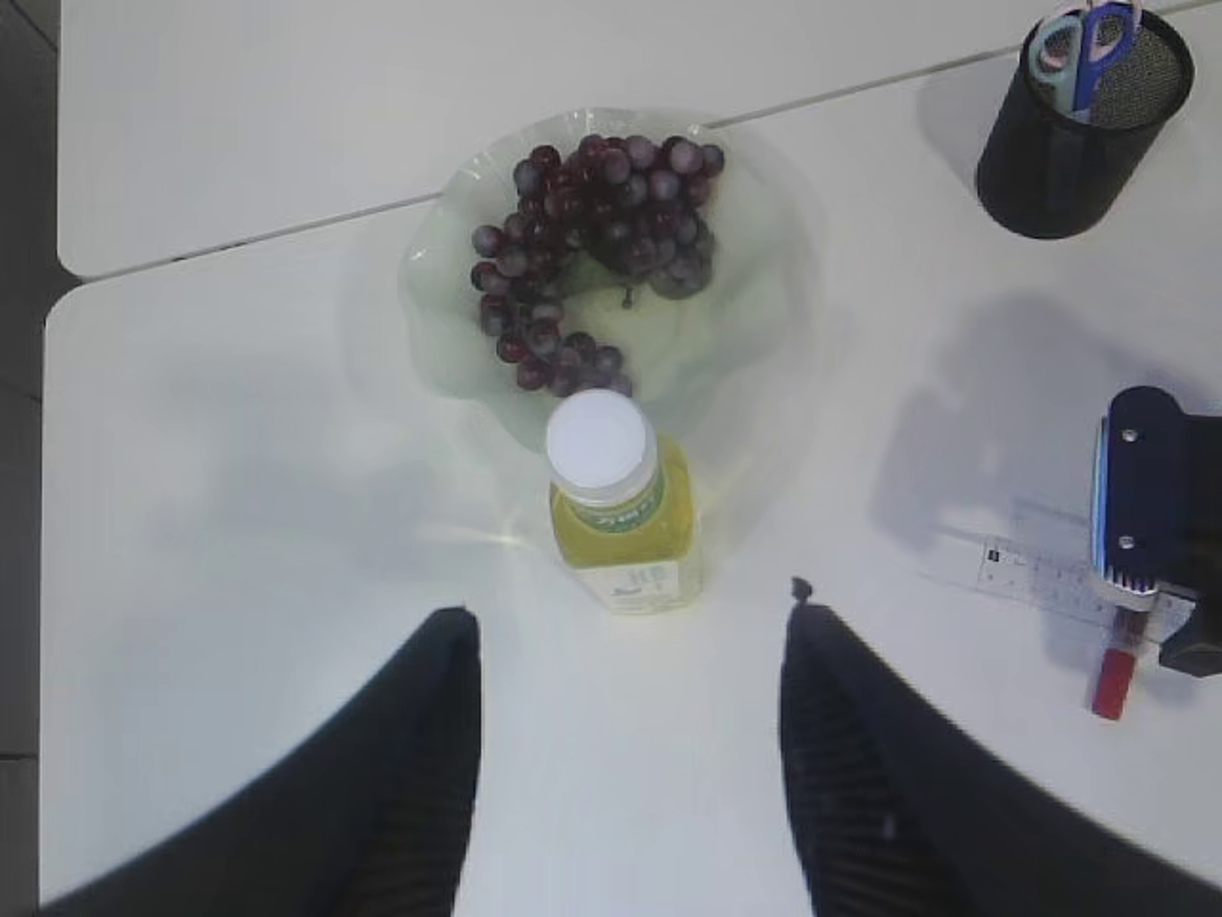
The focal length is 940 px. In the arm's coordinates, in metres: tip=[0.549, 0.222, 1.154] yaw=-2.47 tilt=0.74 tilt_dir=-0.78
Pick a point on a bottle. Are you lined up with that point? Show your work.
Bottle: pixel (621, 482)
Where the gripper would land, going straight down: (701, 762)
Gap right in the image: about -0.021 m
Gap up in the image: about 0.087 m
Image right, in the arm's axes = (cos(yaw), sin(yaw)) = (cos(-2.47), sin(-2.47)) = (-0.783, -0.622)
Image up, in the arm's axes = (-sin(yaw), cos(yaw)) = (0.622, -0.783)
Move = gap right * image right + gap up * image up = -0.021 * (-0.783, -0.622) + 0.087 * (0.622, -0.783) = (0.071, -0.055) m
Target = tip + move = (0.549, 0.222) + (0.071, -0.055) = (0.620, 0.167) m
Length of the move = sqrt(0.071^2 + (-0.055)^2) = 0.090 m
Lined up (within 0.02 m)? 0.090 >= 0.02, so no
